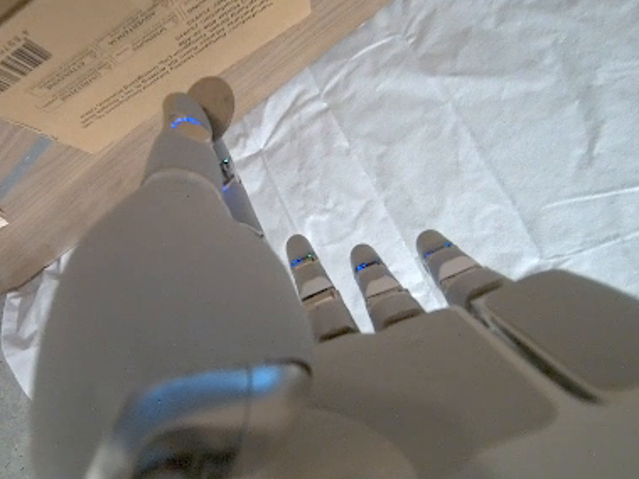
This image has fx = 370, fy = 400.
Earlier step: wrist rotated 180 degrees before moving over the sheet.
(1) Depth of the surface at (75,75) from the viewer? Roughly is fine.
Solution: 199 millimeters
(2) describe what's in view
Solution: A grey robot hand with blue-lit fingertips is over a creased white sheet, next to a printed cardboard box on a wood-look surface.
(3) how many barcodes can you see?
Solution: There is one barcode visible.
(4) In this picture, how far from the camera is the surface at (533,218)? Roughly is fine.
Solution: 461 millimeters
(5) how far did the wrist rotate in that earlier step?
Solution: The wrist rotated 180 degrees.
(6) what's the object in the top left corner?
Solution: A brown cardboard box with printed text
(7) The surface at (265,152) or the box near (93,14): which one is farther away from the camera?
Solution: The surface at (265,152)
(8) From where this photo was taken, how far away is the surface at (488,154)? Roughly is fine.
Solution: 467 millimeters
